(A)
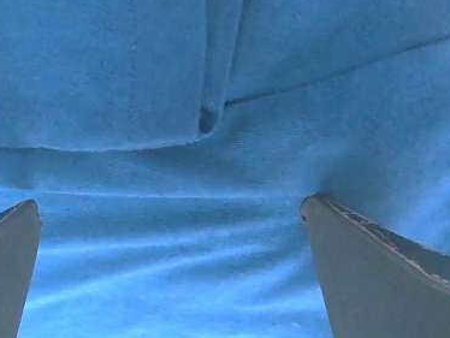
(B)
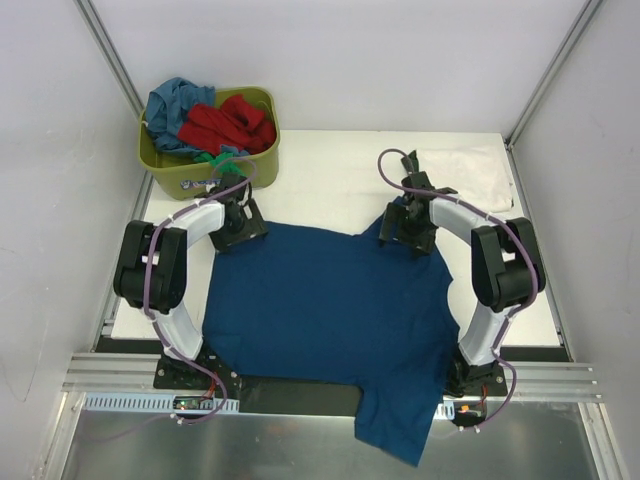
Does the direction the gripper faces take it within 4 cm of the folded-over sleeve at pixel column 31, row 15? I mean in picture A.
No.
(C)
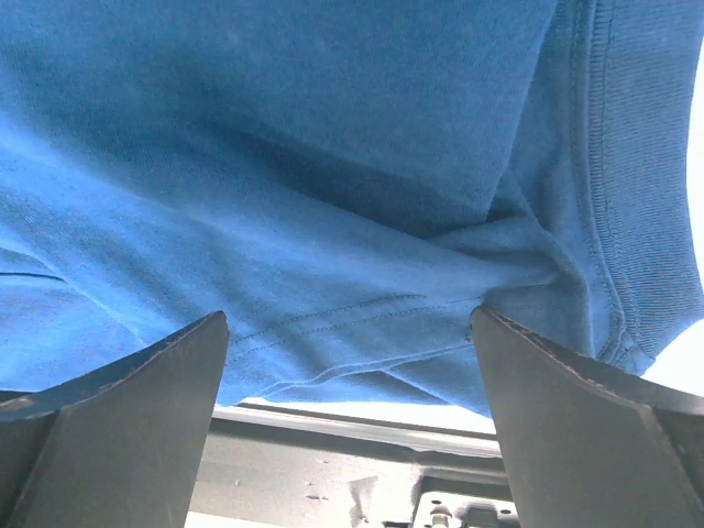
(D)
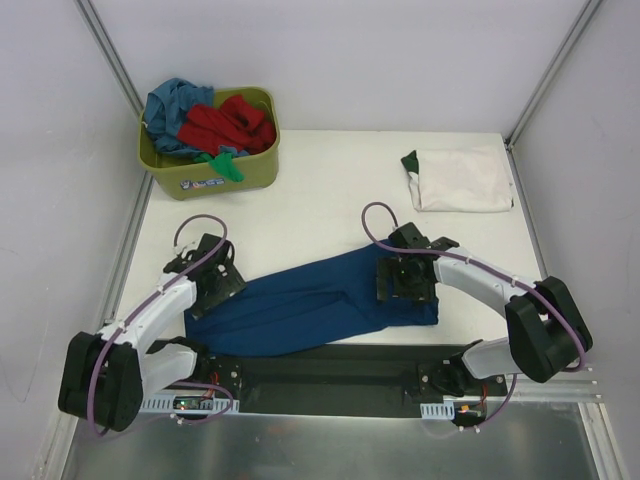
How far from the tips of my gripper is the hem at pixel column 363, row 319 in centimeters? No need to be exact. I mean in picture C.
1 cm.
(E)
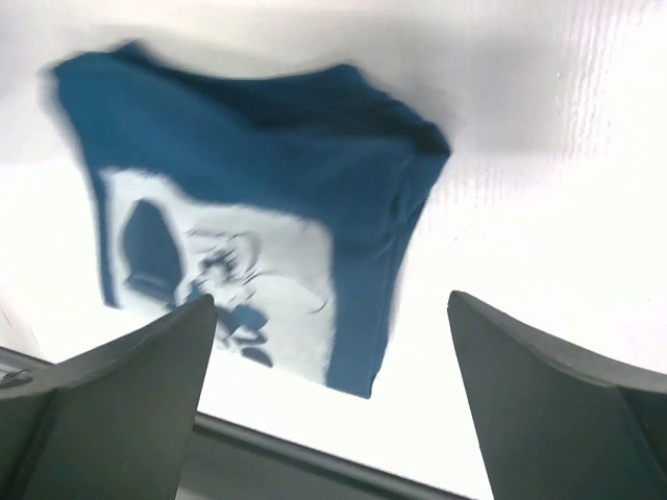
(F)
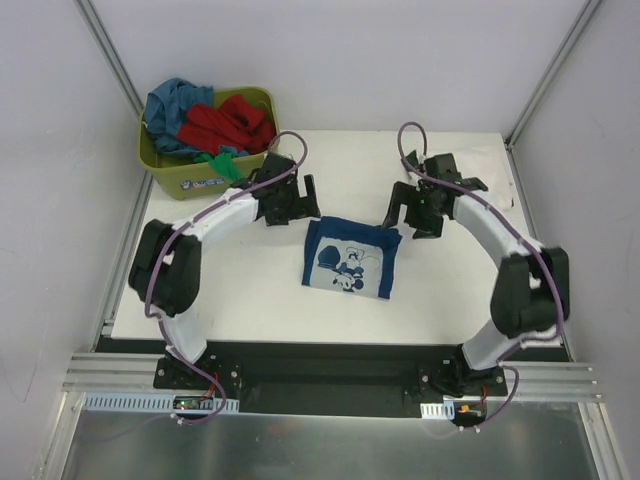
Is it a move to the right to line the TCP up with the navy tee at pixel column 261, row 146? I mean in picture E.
No.
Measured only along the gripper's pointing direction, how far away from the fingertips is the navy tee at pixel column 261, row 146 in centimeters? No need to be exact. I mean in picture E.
11 cm.
